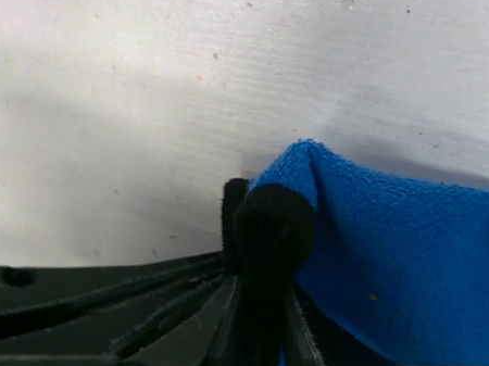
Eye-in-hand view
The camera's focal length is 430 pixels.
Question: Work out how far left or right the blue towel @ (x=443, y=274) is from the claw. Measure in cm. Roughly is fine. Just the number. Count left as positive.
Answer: -5

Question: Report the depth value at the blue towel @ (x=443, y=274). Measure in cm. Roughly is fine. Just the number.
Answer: 12

